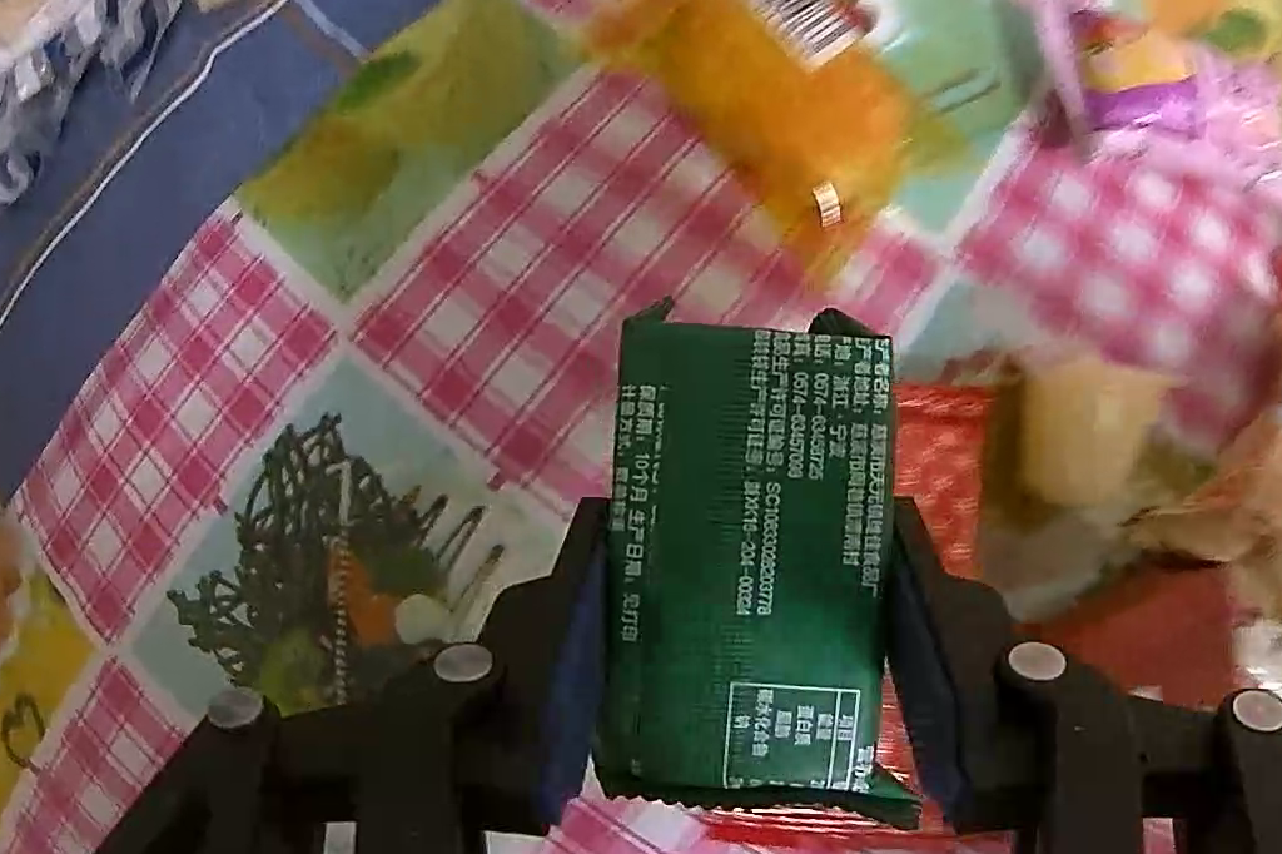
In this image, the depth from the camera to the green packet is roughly 102 mm.
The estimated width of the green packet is 38 mm.
